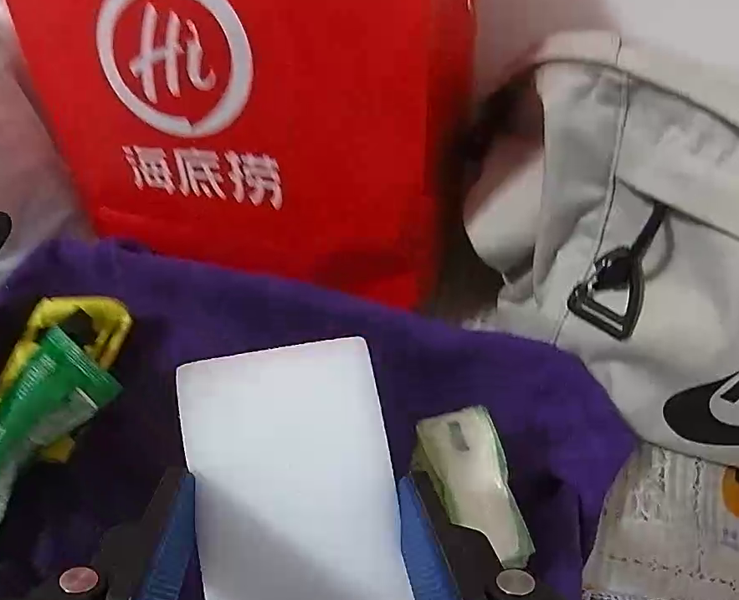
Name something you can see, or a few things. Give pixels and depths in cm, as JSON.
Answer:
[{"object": "white sponge block", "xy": [296, 494], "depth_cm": 11.2}, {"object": "pale green packet", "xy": [472, 477], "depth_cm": 14.8}, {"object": "grey Nike bag", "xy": [731, 301], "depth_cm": 17.9}, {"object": "towel", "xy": [254, 318], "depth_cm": 27.2}]

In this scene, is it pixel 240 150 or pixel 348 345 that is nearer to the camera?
pixel 348 345

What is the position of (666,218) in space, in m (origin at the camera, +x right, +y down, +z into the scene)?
(0.124, -0.036, 0.187)

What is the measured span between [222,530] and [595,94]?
0.663ft

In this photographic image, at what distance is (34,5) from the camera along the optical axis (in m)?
0.193

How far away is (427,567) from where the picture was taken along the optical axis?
8.8 cm

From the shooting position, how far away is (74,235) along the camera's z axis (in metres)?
0.323

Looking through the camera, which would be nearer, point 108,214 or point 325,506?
point 325,506

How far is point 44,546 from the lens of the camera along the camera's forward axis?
7.16 inches

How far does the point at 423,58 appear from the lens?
0.590 ft

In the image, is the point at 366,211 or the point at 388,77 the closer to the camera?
the point at 388,77

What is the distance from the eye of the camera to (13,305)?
0.257 meters

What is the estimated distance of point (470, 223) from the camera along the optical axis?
251 millimetres

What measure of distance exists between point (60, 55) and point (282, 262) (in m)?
0.168

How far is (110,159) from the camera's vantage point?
0.850 feet

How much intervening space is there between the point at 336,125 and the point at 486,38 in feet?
0.442

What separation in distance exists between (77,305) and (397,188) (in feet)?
0.598

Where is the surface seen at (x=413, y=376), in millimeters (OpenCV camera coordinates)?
(22, 38, 254)
